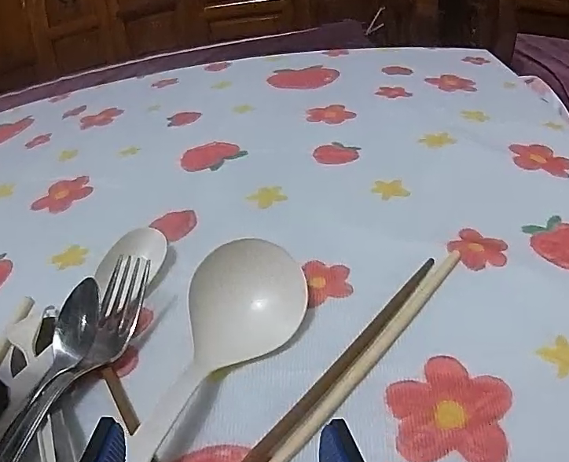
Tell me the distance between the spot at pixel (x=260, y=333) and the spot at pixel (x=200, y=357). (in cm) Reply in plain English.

roughly 3.0 cm

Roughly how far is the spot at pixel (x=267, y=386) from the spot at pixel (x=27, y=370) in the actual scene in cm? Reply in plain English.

Around 11.3 cm.

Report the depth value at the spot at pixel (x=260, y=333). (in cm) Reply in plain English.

22.0 cm, roughly.

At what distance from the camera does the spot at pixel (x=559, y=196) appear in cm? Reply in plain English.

That's 29.8 cm.

